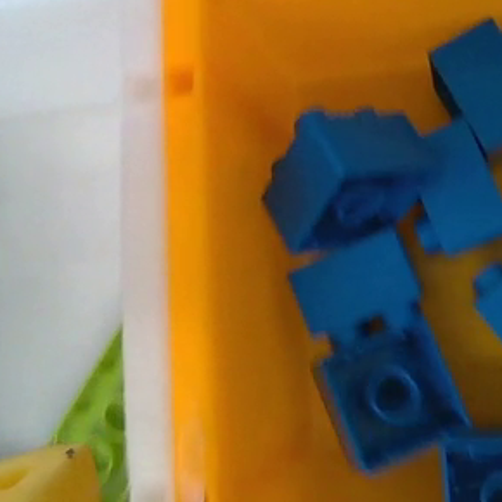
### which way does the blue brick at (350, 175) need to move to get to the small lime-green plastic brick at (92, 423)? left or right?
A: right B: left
B

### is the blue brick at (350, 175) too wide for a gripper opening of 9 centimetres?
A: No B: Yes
A

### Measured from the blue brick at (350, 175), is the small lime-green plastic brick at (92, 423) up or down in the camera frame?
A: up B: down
B

